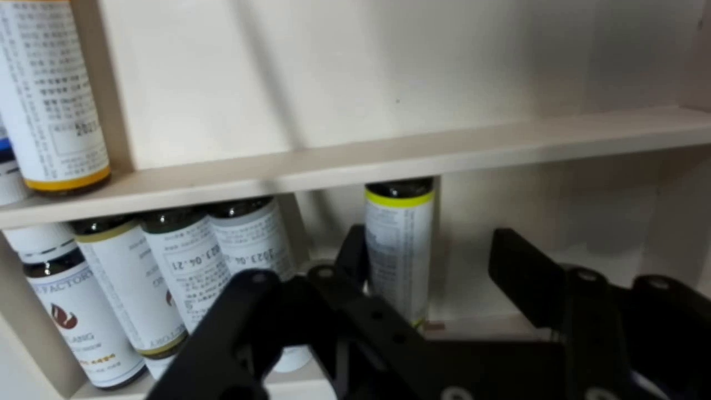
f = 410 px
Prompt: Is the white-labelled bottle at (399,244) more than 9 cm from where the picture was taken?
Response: Yes

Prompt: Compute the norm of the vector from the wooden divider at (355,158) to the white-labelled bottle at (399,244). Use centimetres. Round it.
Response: About 3 cm.

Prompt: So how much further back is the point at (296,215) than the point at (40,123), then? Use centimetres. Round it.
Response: Something like 4 cm.

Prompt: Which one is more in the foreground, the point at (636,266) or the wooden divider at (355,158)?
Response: The wooden divider at (355,158) is the nearer one.

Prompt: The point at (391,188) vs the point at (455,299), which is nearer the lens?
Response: The point at (391,188) is nearer the lens.

